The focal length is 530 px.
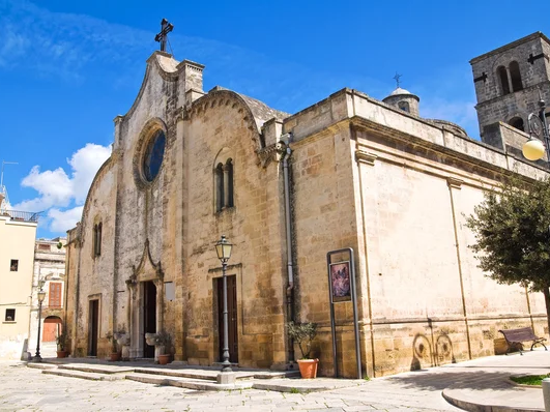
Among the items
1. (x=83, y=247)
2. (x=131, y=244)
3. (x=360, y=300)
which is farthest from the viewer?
(x=83, y=247)

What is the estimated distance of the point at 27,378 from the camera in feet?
53.1

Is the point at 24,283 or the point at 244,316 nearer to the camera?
the point at 244,316

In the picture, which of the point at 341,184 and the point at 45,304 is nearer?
the point at 341,184

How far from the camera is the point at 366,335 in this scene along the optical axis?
37.1ft

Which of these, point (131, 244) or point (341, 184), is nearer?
point (341, 184)

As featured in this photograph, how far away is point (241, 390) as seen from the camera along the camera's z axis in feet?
35.3

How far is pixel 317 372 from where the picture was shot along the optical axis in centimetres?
1210

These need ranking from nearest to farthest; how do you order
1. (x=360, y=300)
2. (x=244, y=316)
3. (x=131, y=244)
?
1. (x=360, y=300)
2. (x=244, y=316)
3. (x=131, y=244)

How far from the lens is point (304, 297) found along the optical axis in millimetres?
12976

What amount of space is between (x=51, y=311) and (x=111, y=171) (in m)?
22.7

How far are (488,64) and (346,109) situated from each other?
2778 centimetres

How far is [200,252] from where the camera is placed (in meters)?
16.9

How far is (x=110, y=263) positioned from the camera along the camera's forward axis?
878 inches

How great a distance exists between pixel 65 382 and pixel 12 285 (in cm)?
1588

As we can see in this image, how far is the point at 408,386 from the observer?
9741 millimetres

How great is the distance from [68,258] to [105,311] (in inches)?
263

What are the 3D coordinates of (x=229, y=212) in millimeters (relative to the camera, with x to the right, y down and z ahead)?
(-1377, 203, 15934)

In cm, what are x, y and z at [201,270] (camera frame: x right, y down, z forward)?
(-232, 204, 1664)

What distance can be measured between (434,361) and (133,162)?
14511 mm

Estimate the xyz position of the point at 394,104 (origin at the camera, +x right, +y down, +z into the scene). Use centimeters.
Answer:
(613, -526, 2727)

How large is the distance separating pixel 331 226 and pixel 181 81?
9.83 meters

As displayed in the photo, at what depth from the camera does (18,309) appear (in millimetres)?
27755
